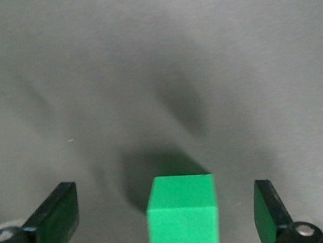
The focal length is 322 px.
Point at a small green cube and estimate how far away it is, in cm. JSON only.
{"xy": [183, 221], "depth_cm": 15.6}
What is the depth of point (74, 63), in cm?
17.5
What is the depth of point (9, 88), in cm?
17.8
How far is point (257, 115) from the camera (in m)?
0.181
